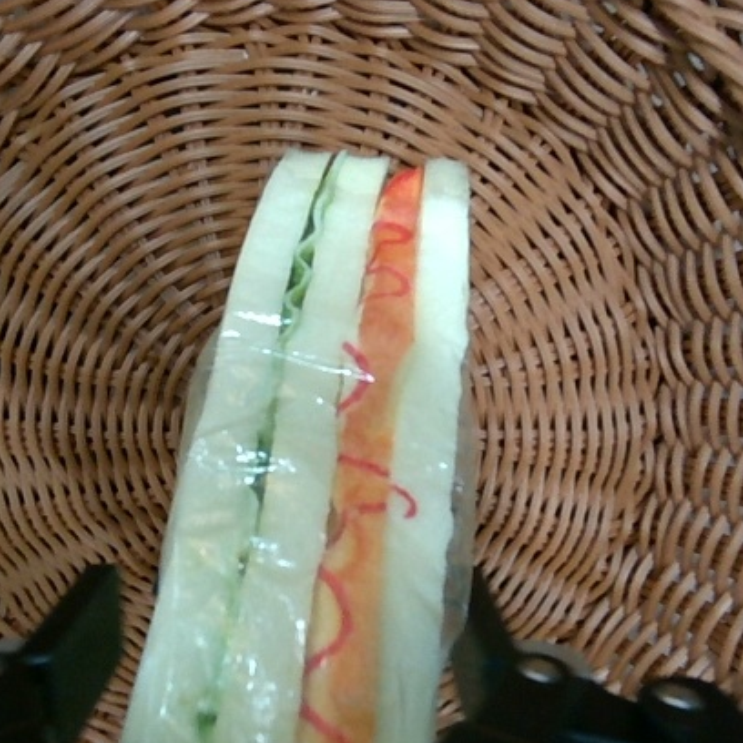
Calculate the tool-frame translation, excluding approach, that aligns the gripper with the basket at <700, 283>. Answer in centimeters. It's 10.5 cm right and 6.9 cm up in the gripper's frame.
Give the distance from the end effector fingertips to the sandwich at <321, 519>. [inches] Around 1.9 in to the sandwich at <321, 519>.
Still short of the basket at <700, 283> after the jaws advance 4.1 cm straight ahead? No
